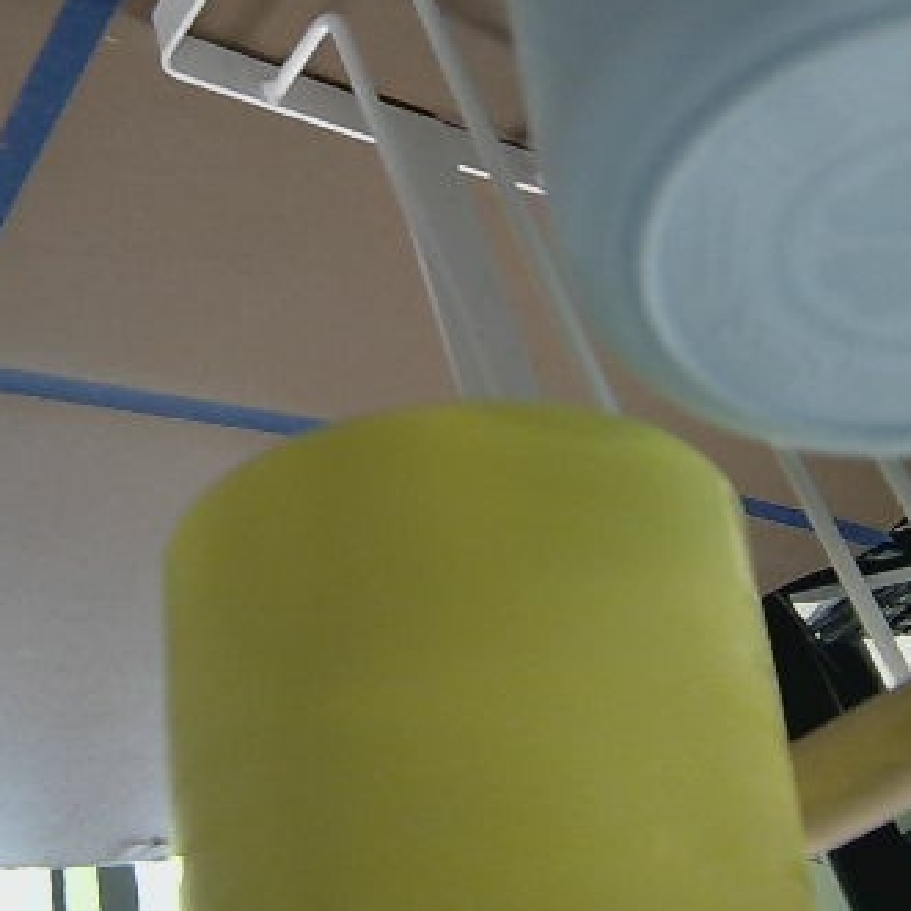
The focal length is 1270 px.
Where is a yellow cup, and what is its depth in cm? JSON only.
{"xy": [474, 703], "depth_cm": 10.3}
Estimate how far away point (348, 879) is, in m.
0.101
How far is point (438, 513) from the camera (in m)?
0.110
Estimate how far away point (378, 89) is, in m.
0.285
